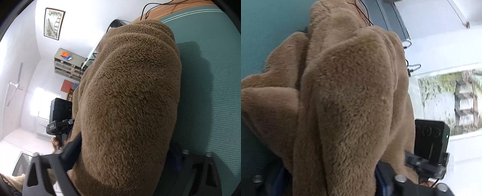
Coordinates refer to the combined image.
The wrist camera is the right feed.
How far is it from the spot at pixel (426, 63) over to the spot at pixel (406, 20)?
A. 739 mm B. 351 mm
A

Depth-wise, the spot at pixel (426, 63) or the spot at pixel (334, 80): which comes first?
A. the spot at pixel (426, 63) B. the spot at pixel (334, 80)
B

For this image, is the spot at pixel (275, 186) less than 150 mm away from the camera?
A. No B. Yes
B

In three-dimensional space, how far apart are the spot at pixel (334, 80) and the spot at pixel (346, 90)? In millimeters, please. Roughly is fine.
8 mm

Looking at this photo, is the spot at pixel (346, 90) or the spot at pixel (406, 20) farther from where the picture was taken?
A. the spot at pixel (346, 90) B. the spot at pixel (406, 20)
B

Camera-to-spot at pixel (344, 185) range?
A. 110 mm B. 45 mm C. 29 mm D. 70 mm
D

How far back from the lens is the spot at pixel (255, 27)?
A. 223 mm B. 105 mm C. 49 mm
B

